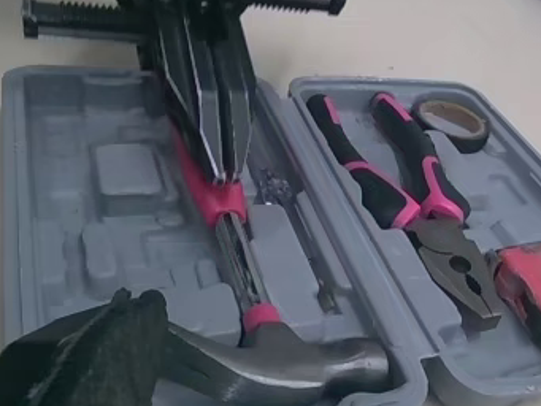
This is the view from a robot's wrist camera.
Q1. In this picture, how far from the camera is the spot at <411, 305> (metres)? Reply in plain English.
A1. The spot at <411, 305> is at a depth of 0.22 m.

Q2. Measure the straight-line distance from the spot at <67, 281> to the spot at <411, 305>. In metres, please. Reply in plain English.
A2. The spot at <67, 281> and the spot at <411, 305> are 0.12 m apart.

Q3. Between the spot at <224, 203> and the spot at <397, 387>, which is further from where the shot was taken? Reply in plain English.
A3. In this photo, of the spot at <397, 387> and the spot at <224, 203>, the more distant one is the spot at <224, 203>.

Q4. Need to know if the spot at <329, 276> is further from the camera than the spot at <151, 338>. Write 1 for yes and 0 for no.
A4. 1

Q5. Measured from the camera, is the spot at <356, 200> farther than the spot at <67, 281>? Write 1 for yes and 0 for no.
A5. 1

